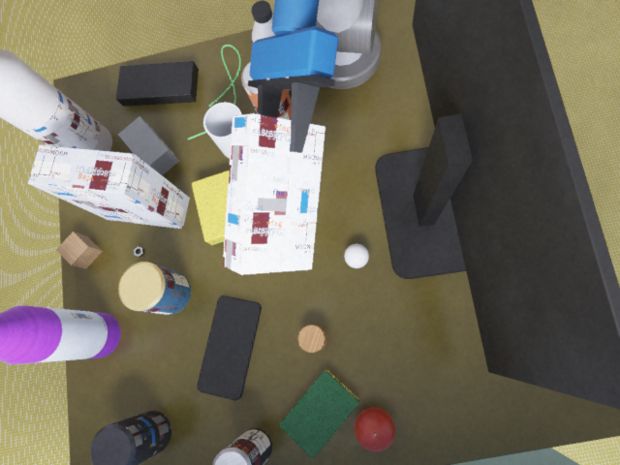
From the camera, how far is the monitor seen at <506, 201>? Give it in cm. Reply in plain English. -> Seen from the camera, the monitor seen at <506, 201> lies at a depth of 38.8 centimetres.
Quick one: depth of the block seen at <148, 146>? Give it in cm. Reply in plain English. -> From the lens, the block seen at <148, 146> is about 77.8 centimetres away.
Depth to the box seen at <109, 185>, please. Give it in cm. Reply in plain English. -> As far as I can tell, the box seen at <109, 185> is 60.0 centimetres from the camera.
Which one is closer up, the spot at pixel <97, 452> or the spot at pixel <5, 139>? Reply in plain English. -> Of the spot at pixel <97, 452> and the spot at pixel <5, 139>, nearest the camera position is the spot at pixel <97, 452>.
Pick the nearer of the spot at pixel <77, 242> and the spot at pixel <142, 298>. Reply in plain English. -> Between the spot at pixel <77, 242> and the spot at pixel <142, 298>, the one more in the foreground is the spot at pixel <142, 298>.
